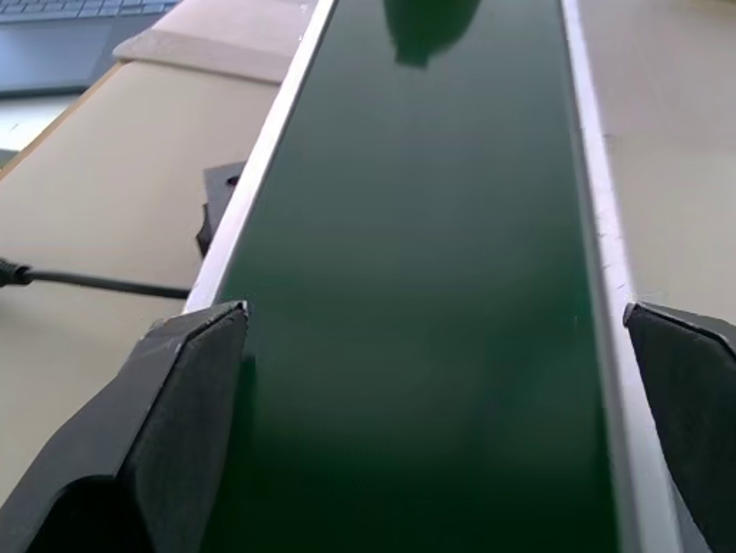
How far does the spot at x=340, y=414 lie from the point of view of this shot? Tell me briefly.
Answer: Roughly 10.0 cm.
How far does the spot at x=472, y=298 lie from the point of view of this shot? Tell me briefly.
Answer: Roughly 11.4 cm.
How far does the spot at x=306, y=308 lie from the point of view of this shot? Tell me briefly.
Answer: Roughly 11.5 cm.
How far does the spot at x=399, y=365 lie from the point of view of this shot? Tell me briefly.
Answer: Roughly 10.6 cm.
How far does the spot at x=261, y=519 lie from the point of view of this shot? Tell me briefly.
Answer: Roughly 8.8 cm.
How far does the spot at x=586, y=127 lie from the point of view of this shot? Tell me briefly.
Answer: Roughly 15.0 cm.
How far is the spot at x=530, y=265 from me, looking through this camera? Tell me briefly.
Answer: 11.9 cm.
